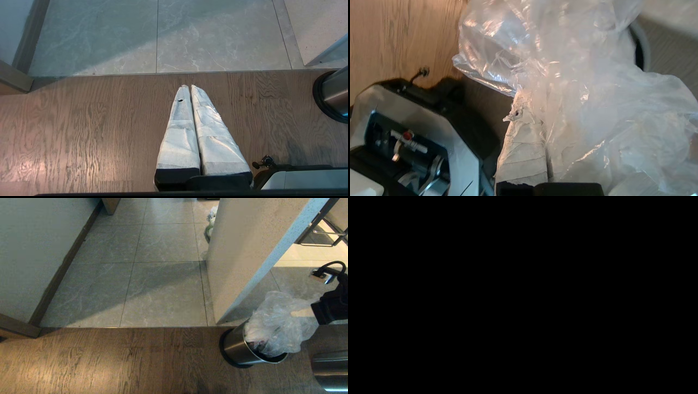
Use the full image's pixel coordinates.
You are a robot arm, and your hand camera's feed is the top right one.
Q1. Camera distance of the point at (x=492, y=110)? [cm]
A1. 74.9

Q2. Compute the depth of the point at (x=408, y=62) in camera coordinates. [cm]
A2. 78.2

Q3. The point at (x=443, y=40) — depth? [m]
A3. 0.705

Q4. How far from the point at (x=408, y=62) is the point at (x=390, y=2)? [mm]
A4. 220

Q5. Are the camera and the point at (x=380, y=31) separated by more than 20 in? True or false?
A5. True

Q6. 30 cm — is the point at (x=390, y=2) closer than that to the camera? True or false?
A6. False

